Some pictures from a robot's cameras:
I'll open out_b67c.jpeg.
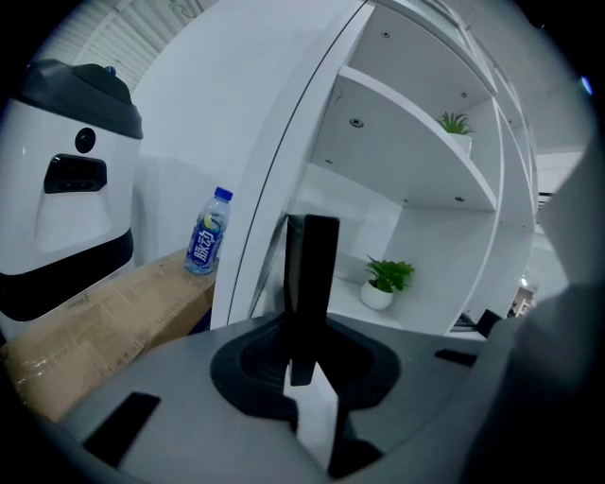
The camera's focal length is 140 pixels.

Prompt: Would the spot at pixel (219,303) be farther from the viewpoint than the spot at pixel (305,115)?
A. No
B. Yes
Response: B.

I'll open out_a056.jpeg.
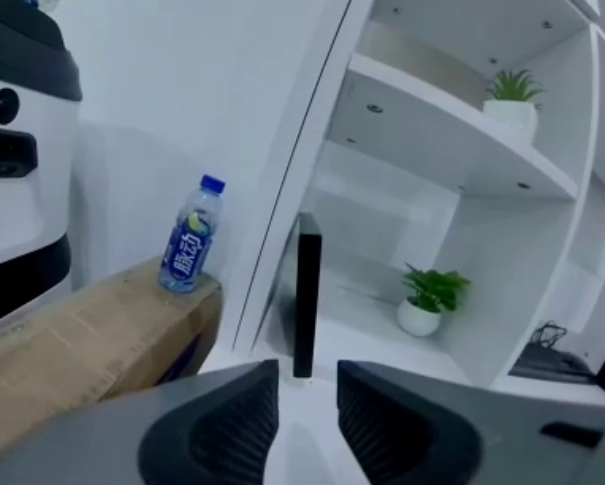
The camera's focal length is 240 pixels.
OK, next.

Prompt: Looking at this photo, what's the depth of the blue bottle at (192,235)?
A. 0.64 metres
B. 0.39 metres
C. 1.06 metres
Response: B.

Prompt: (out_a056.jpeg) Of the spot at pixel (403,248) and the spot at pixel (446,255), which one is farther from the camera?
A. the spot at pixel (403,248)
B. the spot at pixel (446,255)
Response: A.

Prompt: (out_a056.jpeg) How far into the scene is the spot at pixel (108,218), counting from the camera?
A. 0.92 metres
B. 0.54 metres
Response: B.

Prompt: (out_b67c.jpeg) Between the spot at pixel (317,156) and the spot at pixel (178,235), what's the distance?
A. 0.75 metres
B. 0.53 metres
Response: B.

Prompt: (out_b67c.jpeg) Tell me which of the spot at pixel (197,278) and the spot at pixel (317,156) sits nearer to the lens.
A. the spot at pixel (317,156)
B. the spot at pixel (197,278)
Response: A.

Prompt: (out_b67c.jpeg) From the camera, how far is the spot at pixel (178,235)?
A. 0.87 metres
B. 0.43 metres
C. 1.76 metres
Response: B.

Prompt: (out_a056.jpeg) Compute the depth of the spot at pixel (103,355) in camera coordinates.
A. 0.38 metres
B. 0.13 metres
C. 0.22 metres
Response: C.

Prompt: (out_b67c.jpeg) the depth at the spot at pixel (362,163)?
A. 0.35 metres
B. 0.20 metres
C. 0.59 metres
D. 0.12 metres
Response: B.

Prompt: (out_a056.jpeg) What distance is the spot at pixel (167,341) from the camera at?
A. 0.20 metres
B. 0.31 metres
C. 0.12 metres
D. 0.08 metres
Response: B.

